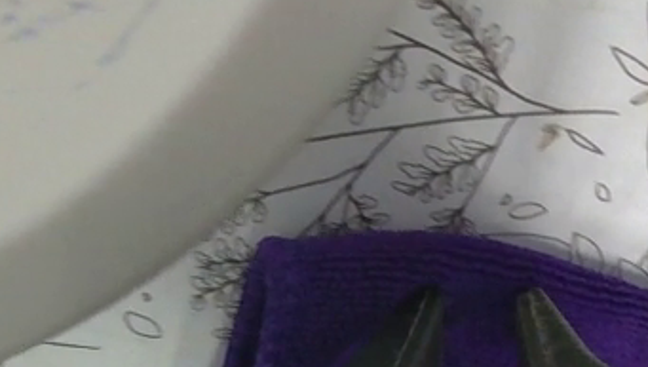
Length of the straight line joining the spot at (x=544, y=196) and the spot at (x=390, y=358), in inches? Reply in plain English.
The distance separating the spot at (x=544, y=196) and the spot at (x=390, y=358) is roughly 2.0in.
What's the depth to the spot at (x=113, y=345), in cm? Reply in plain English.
In this image, the depth of the spot at (x=113, y=345) is roughly 15.6cm.
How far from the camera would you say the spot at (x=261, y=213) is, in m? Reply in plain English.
The camera sees the spot at (x=261, y=213) at a depth of 0.146m.
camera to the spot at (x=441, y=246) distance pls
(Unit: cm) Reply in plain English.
From the lens, the spot at (x=441, y=246) is about 14.3cm away.
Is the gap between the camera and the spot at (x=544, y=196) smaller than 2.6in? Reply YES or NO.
NO
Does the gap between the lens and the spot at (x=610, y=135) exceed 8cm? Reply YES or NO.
YES
